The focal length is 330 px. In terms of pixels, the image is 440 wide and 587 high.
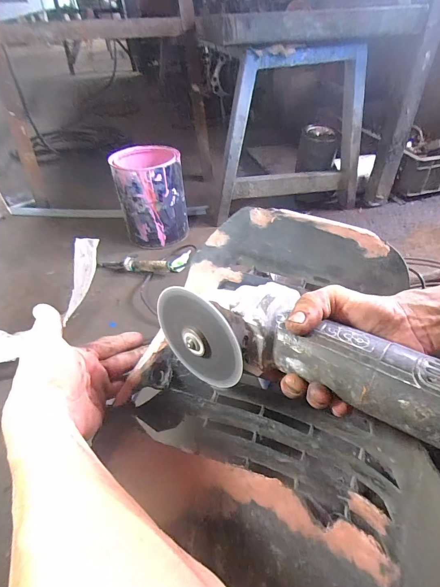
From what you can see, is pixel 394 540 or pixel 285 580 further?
pixel 285 580

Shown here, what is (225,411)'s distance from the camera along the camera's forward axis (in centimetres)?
35.5

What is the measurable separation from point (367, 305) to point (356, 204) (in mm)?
802

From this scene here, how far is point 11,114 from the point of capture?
887 millimetres

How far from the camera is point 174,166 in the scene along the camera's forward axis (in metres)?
0.749

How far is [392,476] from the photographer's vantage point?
29.0 cm

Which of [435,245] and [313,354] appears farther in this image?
[435,245]

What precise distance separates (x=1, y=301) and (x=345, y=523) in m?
0.750

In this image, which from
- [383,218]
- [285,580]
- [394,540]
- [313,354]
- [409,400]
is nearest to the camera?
[409,400]

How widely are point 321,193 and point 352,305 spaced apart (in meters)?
0.738

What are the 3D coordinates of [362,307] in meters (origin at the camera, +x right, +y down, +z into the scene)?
(0.114, 0.011, 0.257)

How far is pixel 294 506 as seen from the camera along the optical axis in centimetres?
32.2

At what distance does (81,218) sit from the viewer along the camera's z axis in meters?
0.954

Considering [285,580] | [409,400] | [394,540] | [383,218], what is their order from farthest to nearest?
[383,218] → [285,580] → [394,540] → [409,400]

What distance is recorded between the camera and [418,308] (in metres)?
0.261

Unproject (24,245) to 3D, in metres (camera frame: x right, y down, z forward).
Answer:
(-0.510, -0.122, 0.876)

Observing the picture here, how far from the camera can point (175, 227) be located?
0.820 meters

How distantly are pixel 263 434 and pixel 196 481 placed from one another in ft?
0.286

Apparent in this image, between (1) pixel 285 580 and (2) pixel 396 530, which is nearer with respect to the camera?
(2) pixel 396 530

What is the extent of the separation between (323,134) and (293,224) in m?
0.658

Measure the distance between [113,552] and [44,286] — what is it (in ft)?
2.435

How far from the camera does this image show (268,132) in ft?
4.096

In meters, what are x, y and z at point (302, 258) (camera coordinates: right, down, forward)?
(0.089, -0.037, 0.349)
